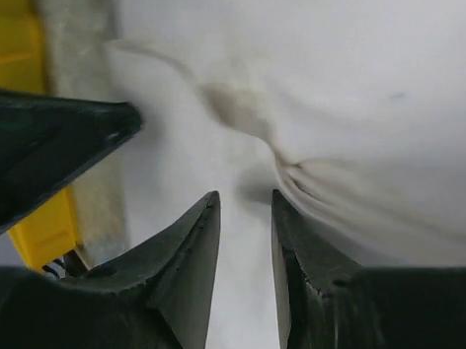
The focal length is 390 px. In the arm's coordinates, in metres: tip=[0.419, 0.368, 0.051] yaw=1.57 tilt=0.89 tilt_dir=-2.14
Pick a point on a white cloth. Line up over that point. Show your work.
White cloth: pixel (378, 45)
Where the gripper would land: (261, 191)
Gap right in the picture: about 0.034 m
Gap up in the picture: about 0.060 m
Picture right, in the arm's axes = (cos(yaw), sin(yaw)) = (cos(1.57), sin(1.57)) = (0.001, 1.000)
Picture up, in the arm's axes = (-sin(yaw), cos(yaw)) = (-1.000, 0.001)
Move = gap right * picture right + gap up * picture up = 0.034 * (0.001, 1.000) + 0.060 * (-1.000, 0.001) = (-0.060, 0.034) m
New position = tip + move = (0.419, 0.368) + (-0.060, 0.034) = (0.359, 0.402) m
Distance to move = sqrt((-0.060)^2 + 0.034^2) = 0.069 m
Already lined up (within 0.02 m)? 0.069 >= 0.02, so no
